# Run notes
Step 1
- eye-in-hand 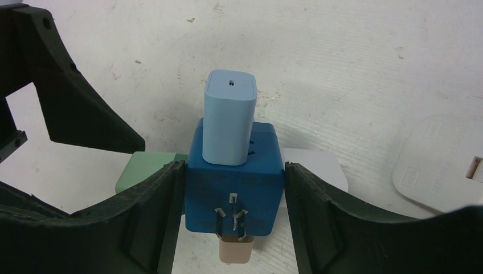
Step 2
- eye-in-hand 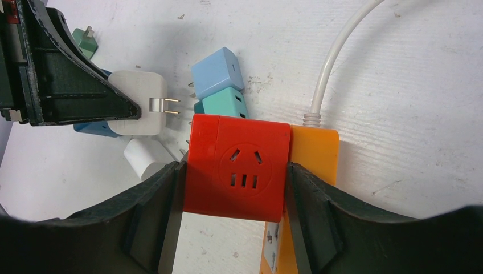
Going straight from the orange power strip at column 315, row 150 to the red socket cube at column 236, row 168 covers 0.049 meters.
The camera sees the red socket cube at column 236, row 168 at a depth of 0.139 meters.
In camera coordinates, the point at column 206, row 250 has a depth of 0.244 meters.
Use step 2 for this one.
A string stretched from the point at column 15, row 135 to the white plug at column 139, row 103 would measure 0.493 meters.
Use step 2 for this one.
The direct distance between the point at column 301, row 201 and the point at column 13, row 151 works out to 0.669 meters.
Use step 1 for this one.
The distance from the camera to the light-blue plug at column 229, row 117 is 0.126 meters.
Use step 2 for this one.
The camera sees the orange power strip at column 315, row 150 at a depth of 0.149 meters.
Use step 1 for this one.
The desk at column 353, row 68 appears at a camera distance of 0.223 meters.
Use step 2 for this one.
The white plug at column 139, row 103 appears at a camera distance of 0.247 meters.
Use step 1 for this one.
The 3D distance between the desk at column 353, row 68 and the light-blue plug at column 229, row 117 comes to 0.155 meters.
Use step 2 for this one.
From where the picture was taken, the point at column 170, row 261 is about 0.115 meters away.
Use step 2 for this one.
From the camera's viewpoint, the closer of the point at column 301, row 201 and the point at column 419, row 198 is the point at column 301, row 201.
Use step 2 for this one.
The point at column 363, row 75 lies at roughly 0.193 meters from the camera.
